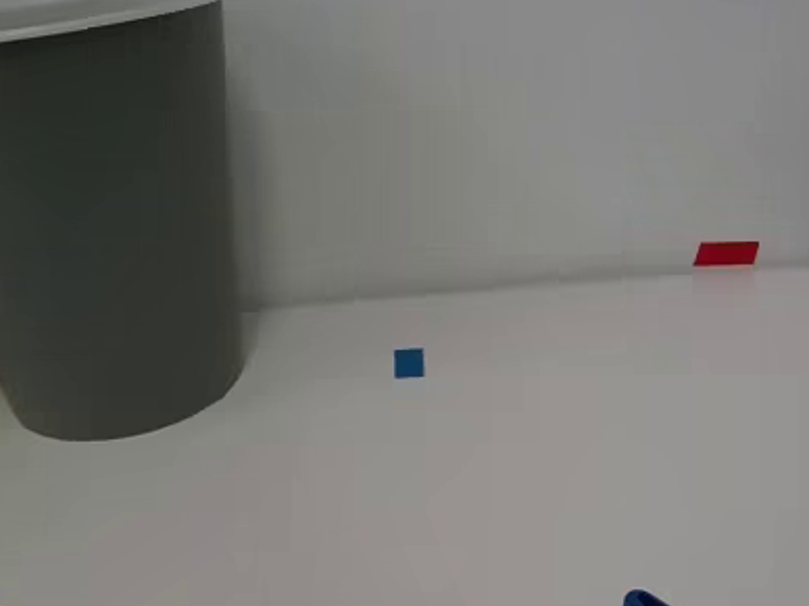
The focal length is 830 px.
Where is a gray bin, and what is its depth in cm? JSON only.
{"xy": [69, 219], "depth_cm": 41.4}
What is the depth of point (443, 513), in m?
0.401
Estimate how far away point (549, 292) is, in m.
0.605
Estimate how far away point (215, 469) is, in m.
0.453
